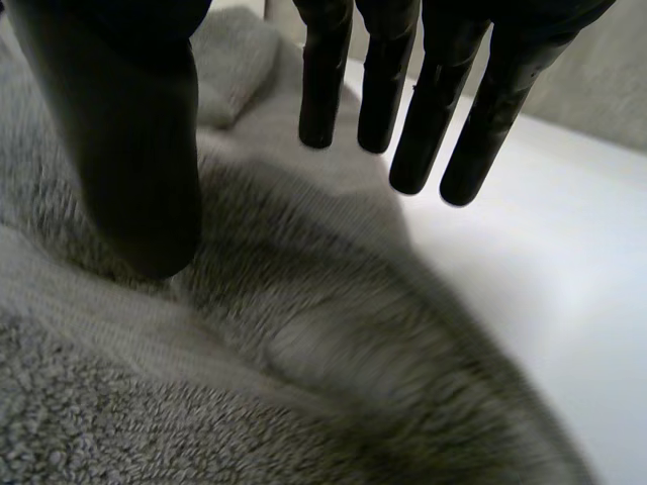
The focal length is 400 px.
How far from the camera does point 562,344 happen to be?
19.5cm

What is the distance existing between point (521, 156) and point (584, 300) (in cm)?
20.9

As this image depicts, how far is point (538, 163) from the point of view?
380mm

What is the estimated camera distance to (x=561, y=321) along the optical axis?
20.6 centimetres

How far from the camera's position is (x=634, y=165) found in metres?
0.421

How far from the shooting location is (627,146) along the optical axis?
48.2 centimetres

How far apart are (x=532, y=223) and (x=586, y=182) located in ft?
0.421

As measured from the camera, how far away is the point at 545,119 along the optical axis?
538 mm

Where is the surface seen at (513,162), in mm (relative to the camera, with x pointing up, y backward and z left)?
(72, -370, -180)

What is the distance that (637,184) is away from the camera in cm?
37.2

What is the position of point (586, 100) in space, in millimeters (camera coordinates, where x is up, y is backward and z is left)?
(175, -498, -337)

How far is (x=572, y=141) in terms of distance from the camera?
46.0 centimetres

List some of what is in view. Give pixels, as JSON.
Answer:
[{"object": "towel", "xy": [302, 354]}]

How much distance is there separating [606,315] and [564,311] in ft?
0.075
